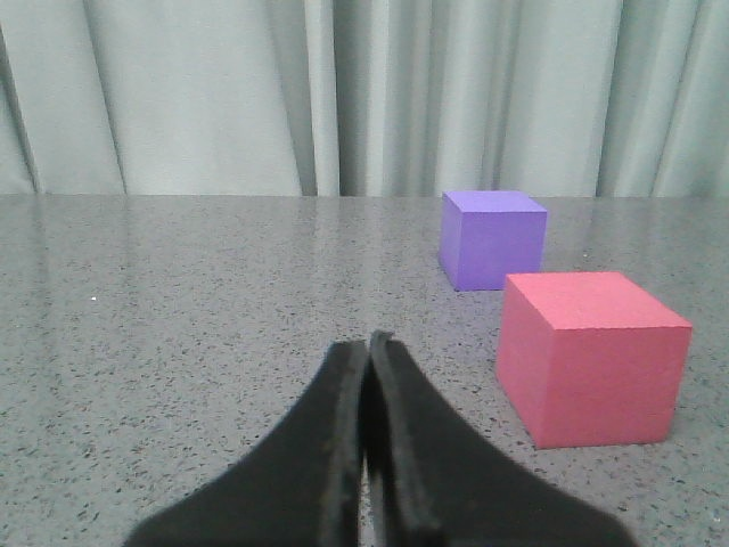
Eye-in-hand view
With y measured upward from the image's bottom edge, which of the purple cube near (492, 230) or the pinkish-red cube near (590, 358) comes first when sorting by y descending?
the purple cube
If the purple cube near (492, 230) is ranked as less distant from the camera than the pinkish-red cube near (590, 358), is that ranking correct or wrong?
wrong
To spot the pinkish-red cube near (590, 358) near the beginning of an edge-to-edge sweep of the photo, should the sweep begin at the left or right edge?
right
